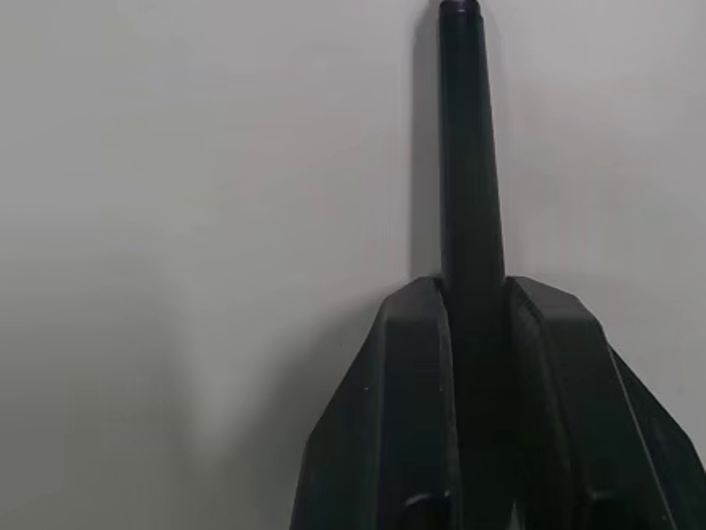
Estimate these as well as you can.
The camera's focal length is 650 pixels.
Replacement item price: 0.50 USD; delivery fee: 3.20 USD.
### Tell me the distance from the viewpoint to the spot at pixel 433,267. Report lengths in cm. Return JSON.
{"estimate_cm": 10.0}

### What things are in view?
Two gripper fingers, a thin pen-like rod, a plain surface

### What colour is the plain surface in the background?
Pale grey or off-white

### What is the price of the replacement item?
0.50 USD

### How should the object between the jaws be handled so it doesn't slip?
Keep a firm, steady grip on its sides

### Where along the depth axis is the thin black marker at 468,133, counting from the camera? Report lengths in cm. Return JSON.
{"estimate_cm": 10.5}

